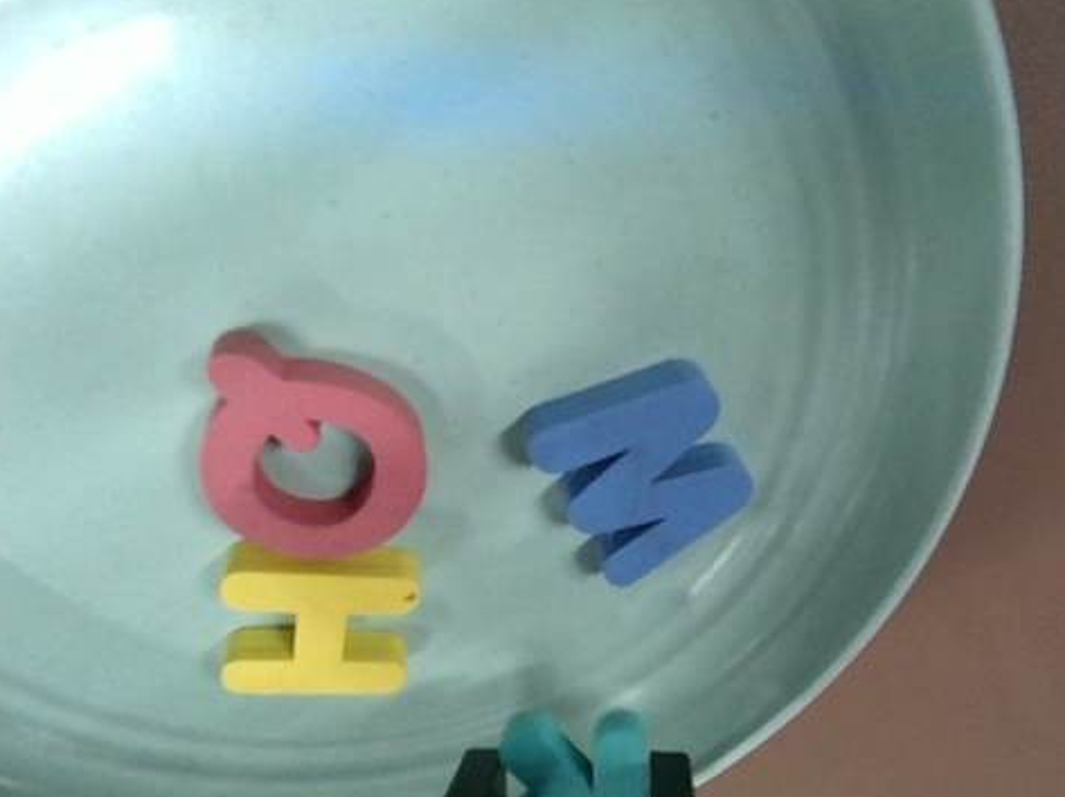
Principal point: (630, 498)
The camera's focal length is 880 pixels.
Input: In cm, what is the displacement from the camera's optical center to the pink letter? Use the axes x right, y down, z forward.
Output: (-5.1, -1.4, 12.5)
